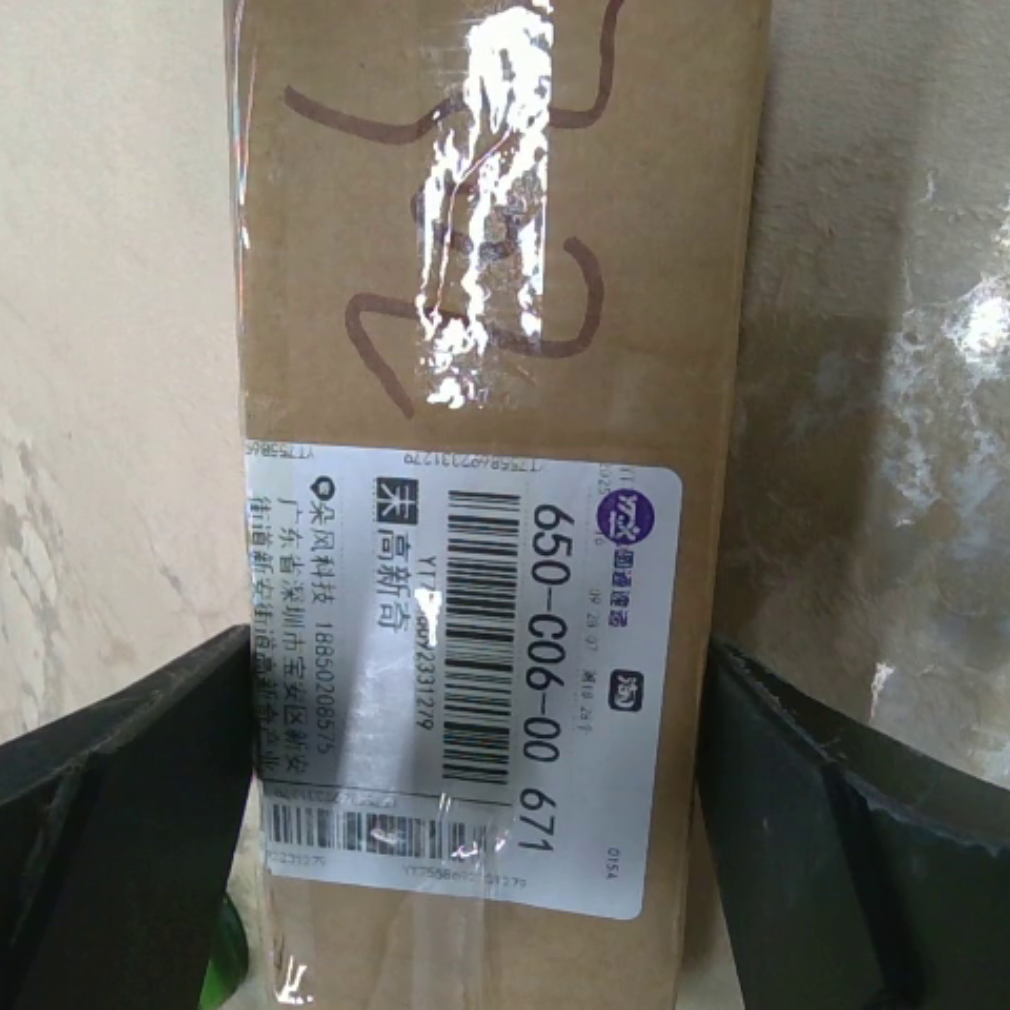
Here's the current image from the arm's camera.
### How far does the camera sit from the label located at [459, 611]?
12.2 centimeters.

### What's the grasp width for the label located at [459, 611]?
6.2 centimeters.

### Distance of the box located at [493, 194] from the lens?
10.9 centimeters.

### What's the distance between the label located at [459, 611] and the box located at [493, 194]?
5.9 centimeters.

